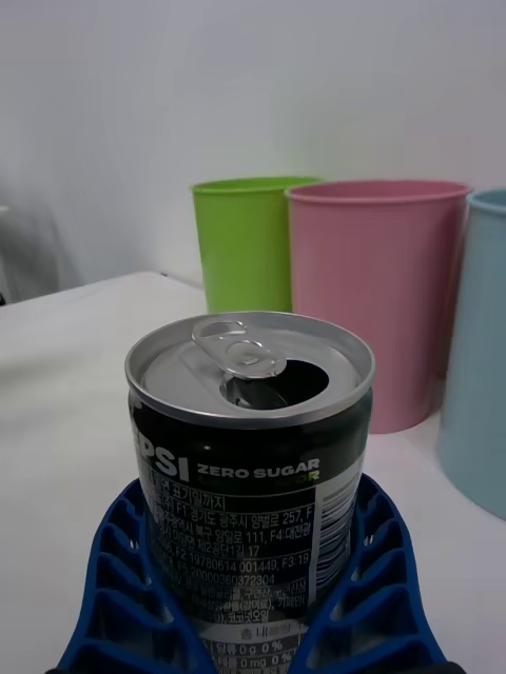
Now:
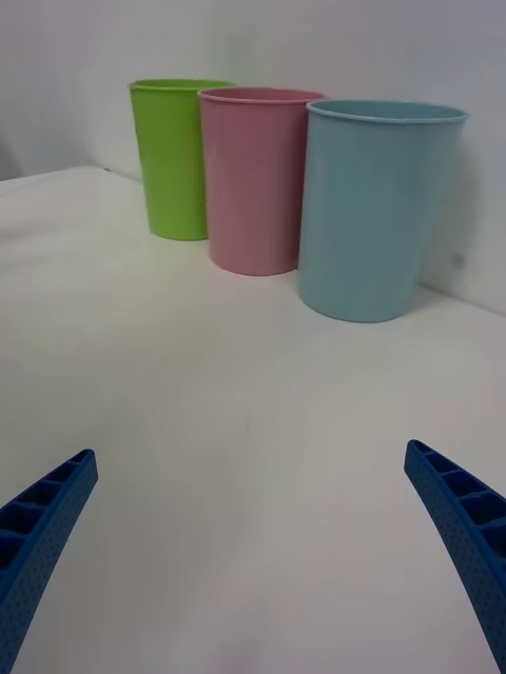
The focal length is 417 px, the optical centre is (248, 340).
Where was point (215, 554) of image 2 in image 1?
out of view
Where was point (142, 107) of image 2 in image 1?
[209, 213]
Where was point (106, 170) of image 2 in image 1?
[163, 274]
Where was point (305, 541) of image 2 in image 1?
out of view
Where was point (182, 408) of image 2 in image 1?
out of view
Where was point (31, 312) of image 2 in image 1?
[48, 506]
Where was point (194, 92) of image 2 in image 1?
[278, 192]
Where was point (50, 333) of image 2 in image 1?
[68, 555]
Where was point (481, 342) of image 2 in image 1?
out of view
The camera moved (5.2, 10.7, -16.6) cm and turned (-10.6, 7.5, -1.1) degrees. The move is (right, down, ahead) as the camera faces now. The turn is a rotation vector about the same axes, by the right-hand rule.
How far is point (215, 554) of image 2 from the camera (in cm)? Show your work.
Match in image 1: out of view, so can't triangulate
Depth ≈ 27.0 cm
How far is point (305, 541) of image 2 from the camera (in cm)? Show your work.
Match in image 1: out of view, so can't triangulate
Depth ≈ 27.9 cm
